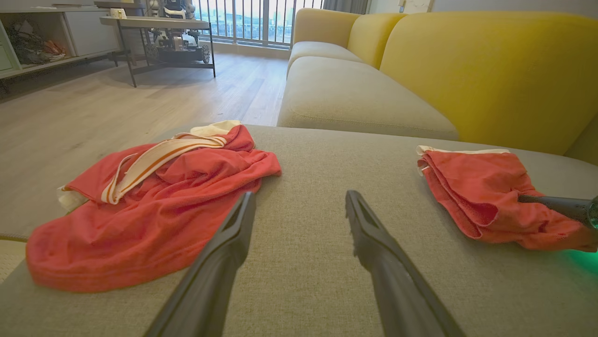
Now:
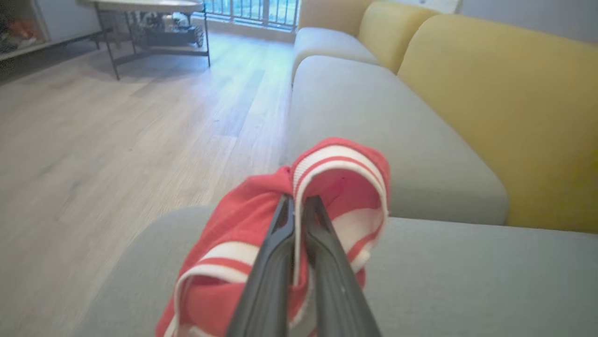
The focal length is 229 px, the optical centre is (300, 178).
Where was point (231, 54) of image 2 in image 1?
[234, 69]
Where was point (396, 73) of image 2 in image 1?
[378, 68]
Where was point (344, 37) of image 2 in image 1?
[334, 46]
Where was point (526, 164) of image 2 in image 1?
[471, 105]
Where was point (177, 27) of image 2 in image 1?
[186, 47]
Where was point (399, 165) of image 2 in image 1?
[362, 107]
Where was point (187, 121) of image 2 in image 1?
[195, 114]
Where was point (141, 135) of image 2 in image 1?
[156, 123]
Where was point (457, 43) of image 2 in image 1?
[420, 30]
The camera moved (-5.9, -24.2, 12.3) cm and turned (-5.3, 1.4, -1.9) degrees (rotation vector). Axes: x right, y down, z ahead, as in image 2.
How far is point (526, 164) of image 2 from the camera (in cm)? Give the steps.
Same point in image 1: (471, 105)
Lens distortion: too large to triangulate
Depth by eye ≈ 57.9 cm
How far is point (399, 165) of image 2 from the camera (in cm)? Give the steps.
Same point in image 1: (362, 107)
Lens distortion: small
With the camera's turn undone = (362, 107) rotated by (5.3, -1.4, 1.9) degrees = (361, 86)
Parallax in y = 86 - 165 = -79 px
Pixels from centre = 86 - 178 = -92 px
Depth = (focal length · move down - pixels from centre · move ahead) / parallax = (229 · (-24.2) - (-92) · 12.3) / (-79) = (-5541.8 - (-1131.6)) / (-79) = -4410.2 / (-79) = 55.8 cm
